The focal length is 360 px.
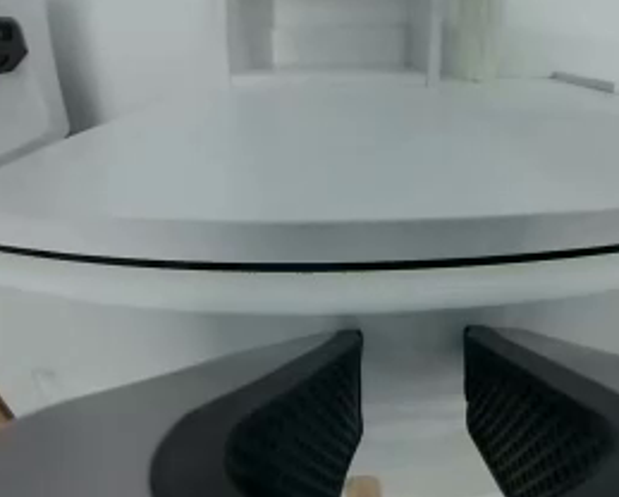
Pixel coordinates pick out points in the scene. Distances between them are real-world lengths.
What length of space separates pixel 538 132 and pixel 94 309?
243 mm

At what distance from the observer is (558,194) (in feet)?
0.36

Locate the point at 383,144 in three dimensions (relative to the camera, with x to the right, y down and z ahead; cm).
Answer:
(3.6, -5.2, 17.3)

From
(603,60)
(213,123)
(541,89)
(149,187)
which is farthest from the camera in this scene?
(603,60)

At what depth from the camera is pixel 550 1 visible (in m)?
0.47

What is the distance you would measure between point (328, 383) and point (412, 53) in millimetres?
560

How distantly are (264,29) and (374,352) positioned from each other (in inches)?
23.07

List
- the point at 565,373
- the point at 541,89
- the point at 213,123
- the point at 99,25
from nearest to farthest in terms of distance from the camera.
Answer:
the point at 565,373, the point at 213,123, the point at 541,89, the point at 99,25

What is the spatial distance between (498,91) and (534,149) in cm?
26.7

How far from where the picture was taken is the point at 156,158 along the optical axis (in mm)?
177

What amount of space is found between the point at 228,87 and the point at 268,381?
41.8cm

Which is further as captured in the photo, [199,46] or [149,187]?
[199,46]

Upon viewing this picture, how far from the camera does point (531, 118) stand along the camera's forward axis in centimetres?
21.1

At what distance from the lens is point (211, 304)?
0.13 metres

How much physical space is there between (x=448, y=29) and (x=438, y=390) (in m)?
0.56

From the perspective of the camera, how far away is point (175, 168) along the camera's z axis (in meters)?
0.17

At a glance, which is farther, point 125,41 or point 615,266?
point 125,41

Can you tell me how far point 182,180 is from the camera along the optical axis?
155 mm

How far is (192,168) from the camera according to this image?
0.16 meters

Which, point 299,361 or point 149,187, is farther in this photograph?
point 149,187

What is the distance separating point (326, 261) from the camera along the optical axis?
0.12 metres

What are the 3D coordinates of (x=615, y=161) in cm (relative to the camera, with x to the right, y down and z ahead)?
(14.0, -3.5, 12.5)

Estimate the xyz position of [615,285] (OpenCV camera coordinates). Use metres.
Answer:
(0.107, 0.019, 0.102)
